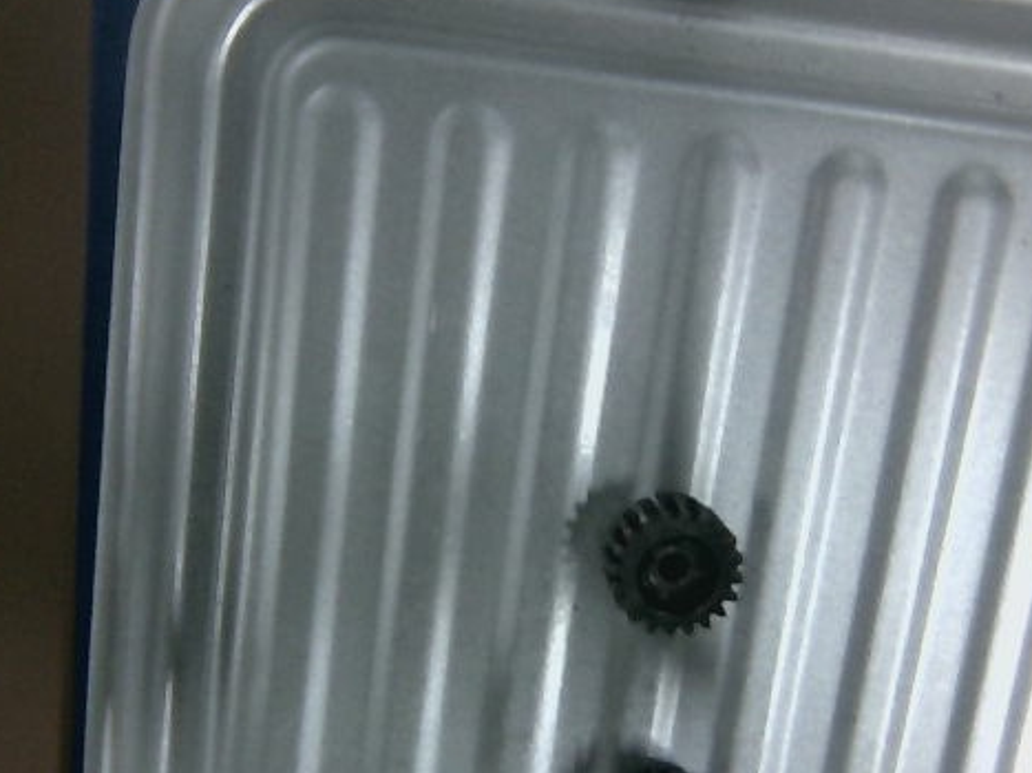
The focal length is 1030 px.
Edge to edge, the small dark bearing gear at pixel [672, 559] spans 21mm.
